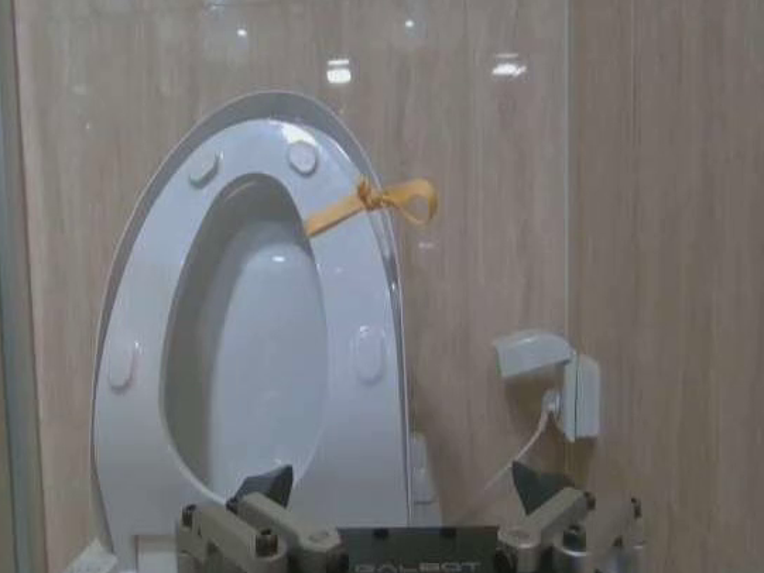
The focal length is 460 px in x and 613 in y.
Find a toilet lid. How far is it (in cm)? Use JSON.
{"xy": [249, 345], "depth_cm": 60.7}
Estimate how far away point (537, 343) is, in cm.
73.6
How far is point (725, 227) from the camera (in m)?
0.40
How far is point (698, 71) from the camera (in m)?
0.44
